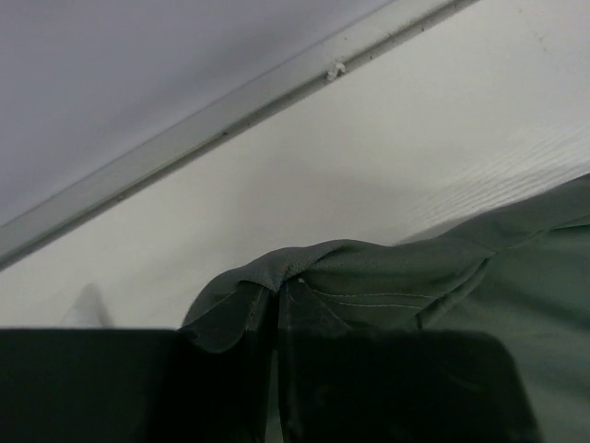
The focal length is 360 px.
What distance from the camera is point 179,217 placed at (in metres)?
0.239

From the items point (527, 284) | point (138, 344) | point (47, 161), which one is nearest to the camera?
point (138, 344)

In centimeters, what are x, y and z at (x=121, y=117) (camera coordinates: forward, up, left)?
(21.7, 6.7, 10.3)

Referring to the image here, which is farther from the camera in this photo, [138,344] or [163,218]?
[163,218]

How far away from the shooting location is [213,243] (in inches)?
9.26

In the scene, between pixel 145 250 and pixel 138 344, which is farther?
pixel 145 250

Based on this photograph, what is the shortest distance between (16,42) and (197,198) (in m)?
0.120

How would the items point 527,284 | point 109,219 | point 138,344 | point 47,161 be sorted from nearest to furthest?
1. point 138,344
2. point 527,284
3. point 47,161
4. point 109,219

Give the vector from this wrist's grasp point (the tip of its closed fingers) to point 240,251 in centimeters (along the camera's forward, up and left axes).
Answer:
(8.3, 0.1, 2.7)

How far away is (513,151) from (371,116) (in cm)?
8.8

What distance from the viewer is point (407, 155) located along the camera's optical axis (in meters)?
0.223

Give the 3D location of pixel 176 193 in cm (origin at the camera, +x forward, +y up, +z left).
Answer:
(24.1, 2.3, 7.7)

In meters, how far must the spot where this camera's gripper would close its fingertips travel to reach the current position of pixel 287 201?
0.088

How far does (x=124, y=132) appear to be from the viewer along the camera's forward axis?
23.0cm

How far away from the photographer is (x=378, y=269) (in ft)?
0.522

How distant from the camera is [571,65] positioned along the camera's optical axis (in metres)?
0.215

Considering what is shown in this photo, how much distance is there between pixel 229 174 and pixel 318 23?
0.362ft

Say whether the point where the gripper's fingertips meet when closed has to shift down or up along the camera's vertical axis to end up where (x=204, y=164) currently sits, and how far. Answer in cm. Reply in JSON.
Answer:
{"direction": "up", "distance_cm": 5.9}

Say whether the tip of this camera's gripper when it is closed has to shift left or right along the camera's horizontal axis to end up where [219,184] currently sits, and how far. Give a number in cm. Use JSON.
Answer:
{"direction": "left", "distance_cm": 4.2}

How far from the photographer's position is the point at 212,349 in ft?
0.198

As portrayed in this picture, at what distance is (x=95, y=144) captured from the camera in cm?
22.7

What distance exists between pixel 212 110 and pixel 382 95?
111 millimetres

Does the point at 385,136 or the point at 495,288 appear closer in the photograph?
the point at 495,288

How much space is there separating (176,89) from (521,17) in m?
0.218

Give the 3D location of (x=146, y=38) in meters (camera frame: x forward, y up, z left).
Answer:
(0.174, 0.092, 0.071)

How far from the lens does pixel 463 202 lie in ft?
0.712
